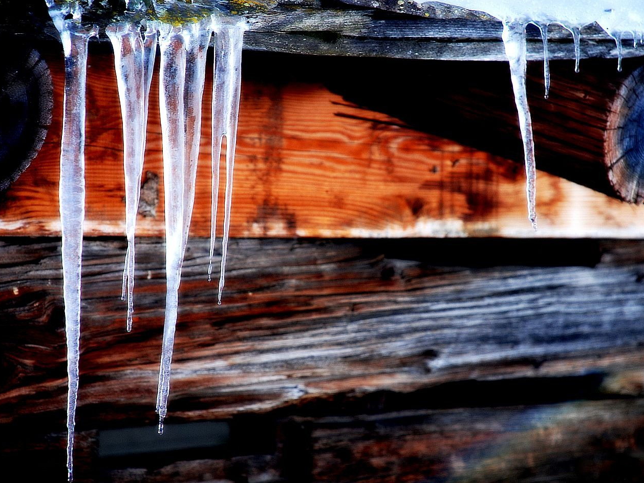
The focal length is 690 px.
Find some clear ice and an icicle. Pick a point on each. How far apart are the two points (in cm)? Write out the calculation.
Clear ice: at (133, 125), depth ≈ 66.8 cm
Icicle: at (180, 162), depth ≈ 68.6 cm
Difference in the image plane ≈ 5.3 cm
Depth difference = 68.6 - 66.8 = 1.8 cm
Straight-line distance = sqrt(difference in the image plane^2 + depth difference^2) = sqrt(5.3^2 + 1.8^2) = 5.6 cm
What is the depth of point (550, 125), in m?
0.80
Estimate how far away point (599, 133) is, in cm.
75.4
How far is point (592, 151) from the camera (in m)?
0.77
